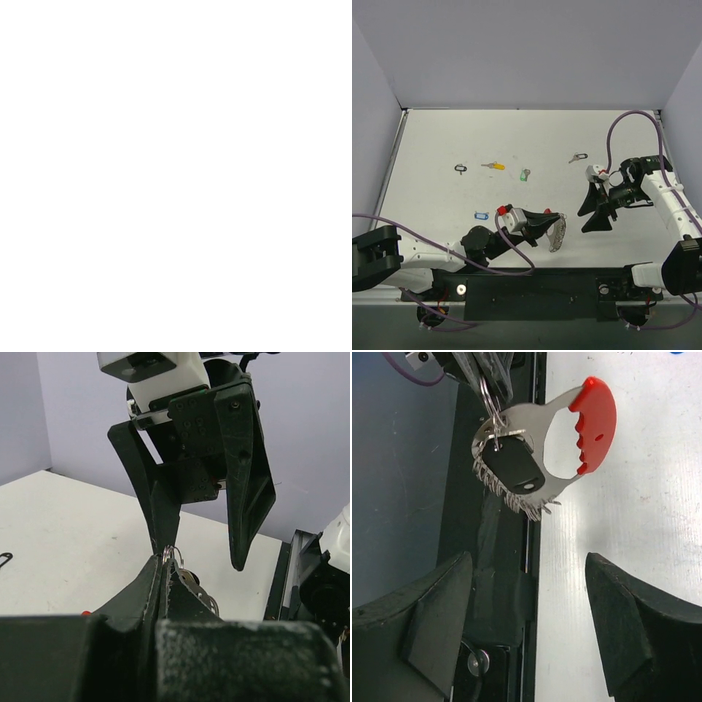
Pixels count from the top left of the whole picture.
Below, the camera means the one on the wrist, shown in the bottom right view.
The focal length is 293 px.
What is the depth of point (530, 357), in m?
0.44
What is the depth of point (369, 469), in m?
0.54
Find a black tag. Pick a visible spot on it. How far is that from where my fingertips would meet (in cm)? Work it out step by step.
Where the fingertips would meet: pixel (527, 559), depth: about 14.9 cm
Black tag: pixel (516, 469), depth: about 14.1 cm
Forward = object depth - fingertip depth = 14.1 - 14.9 = -0.8 cm
Right of the fingertips: about -0.5 cm
Down from the fingertips: about -4.5 cm
Straight-line distance = sqrt(forward^2 + right^2 + down^2) = sqrt((-0.8)^2 + (-0.5)^2 + (-4.5)^2) = 4.6 cm
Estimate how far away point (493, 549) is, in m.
0.39
